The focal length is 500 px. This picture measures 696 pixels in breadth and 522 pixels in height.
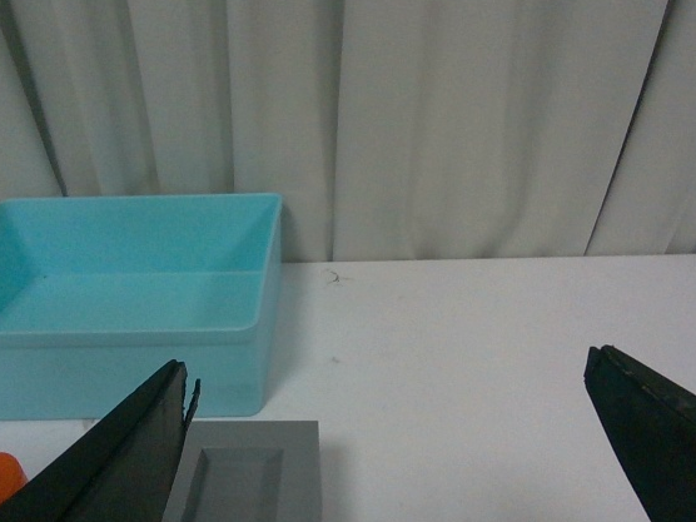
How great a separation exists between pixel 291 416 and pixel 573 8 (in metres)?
0.450

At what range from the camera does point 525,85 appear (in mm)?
515

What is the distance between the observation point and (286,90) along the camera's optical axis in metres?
0.495

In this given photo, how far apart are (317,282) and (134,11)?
1.083 ft

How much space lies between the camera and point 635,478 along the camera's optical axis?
9.1 centimetres

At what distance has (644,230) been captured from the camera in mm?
612

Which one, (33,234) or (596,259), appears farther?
(596,259)

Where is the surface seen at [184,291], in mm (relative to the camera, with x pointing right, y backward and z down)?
(-186, -561, 34)

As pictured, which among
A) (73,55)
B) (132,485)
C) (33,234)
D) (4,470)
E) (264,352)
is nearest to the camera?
(132,485)

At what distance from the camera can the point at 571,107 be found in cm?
51.6

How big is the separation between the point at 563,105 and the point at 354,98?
21.6cm

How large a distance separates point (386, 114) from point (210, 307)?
27.6cm

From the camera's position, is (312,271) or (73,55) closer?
(73,55)

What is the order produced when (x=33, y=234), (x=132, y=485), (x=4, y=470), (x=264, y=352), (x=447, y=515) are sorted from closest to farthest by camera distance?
1. (x=132, y=485)
2. (x=4, y=470)
3. (x=447, y=515)
4. (x=264, y=352)
5. (x=33, y=234)

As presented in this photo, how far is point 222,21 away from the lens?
465mm

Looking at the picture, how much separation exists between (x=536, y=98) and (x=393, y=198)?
0.181 metres

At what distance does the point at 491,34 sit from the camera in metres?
0.481

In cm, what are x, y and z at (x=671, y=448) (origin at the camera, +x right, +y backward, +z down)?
(5.1, -8.1, 3.0)

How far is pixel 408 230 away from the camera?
1.973 ft

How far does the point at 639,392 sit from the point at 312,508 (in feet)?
0.721

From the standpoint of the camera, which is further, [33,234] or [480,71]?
[33,234]

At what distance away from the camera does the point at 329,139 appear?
1.756ft

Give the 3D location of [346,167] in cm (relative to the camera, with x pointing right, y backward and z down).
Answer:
(-0.3, -54.4, -10.3)
